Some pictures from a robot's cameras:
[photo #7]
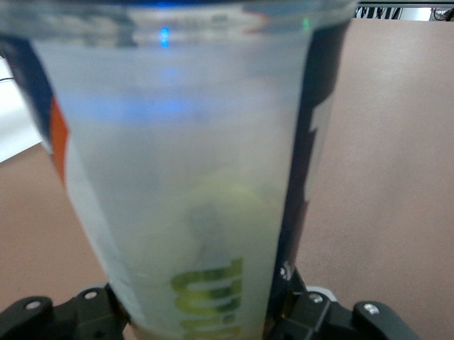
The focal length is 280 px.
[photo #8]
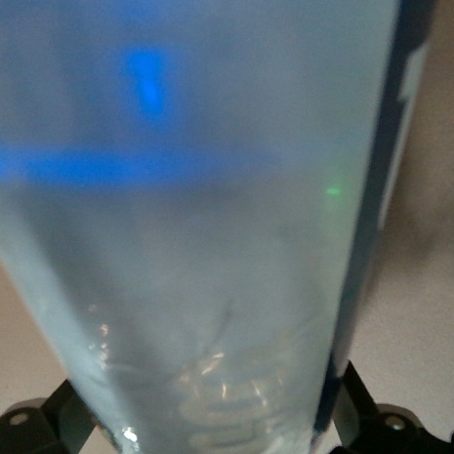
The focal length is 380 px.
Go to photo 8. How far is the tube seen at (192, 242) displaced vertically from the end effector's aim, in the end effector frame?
up by 6.6 cm

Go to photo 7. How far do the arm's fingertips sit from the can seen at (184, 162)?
around 12.1 cm

